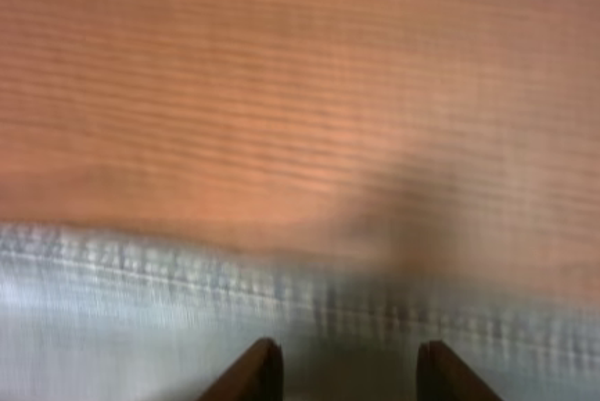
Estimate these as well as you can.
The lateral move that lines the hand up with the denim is 9.7 cm to the left.
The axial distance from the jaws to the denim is 5.5 cm.
